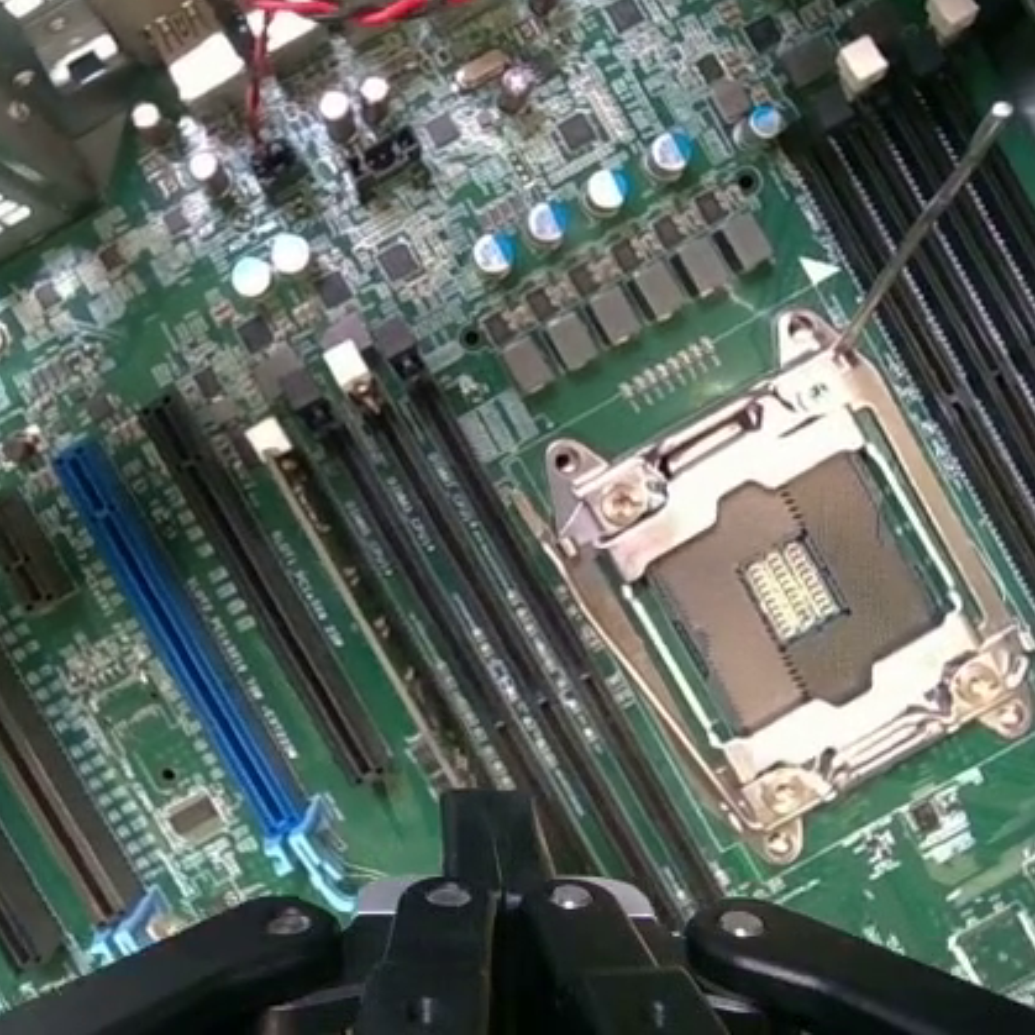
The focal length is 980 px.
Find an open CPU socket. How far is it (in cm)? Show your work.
Pixel: (789, 589)
Edges: (694, 421), (885, 766)
Span in pixels = √((885 − 694)² + (766 − 421)²) = 394 px
Physical span ≈ 8.4 cm
Distance = focal length × physical span ÷ span in pixels = 980 × 8.4 ÷ 394 = 20.9 cm
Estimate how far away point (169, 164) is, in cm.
20.6
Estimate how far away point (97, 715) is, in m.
0.209
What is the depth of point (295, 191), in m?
0.206
